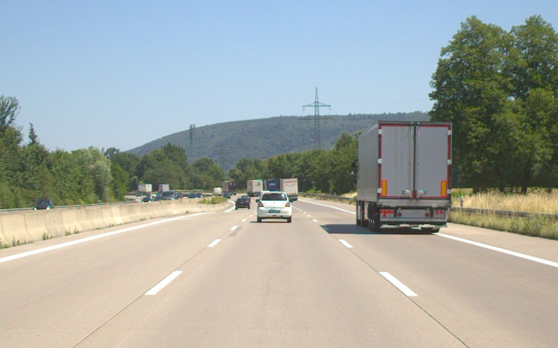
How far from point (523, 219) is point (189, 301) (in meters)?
38.4

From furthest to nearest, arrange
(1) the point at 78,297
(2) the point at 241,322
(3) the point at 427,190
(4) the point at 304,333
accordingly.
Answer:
(3) the point at 427,190 > (1) the point at 78,297 > (2) the point at 241,322 > (4) the point at 304,333

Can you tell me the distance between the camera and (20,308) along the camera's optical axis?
18.2m

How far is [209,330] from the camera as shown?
15.5m

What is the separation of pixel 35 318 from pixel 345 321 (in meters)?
3.61

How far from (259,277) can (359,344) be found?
1065 centimetres

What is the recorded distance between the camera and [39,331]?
1529cm

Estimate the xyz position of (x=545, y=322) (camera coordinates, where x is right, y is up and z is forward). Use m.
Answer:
(3.07, -1.71, 16.64)

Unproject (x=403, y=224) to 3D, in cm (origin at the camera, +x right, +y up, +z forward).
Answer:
(426, -172, 4960)

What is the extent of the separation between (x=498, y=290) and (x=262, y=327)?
688cm

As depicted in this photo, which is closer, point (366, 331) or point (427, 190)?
point (366, 331)

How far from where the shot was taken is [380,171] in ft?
163

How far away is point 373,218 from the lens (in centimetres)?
6004

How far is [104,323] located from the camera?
634 inches

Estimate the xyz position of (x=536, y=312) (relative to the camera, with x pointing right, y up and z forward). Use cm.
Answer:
(319, -171, 1789)

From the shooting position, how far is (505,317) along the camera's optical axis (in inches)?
682

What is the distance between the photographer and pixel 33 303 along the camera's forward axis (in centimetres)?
1883

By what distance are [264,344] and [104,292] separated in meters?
7.42

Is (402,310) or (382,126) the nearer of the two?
(402,310)

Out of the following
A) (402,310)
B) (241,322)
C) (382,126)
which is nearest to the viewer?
(241,322)

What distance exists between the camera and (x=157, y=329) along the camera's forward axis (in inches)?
616

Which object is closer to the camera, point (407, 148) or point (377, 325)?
point (377, 325)

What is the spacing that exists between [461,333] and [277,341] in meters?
2.12
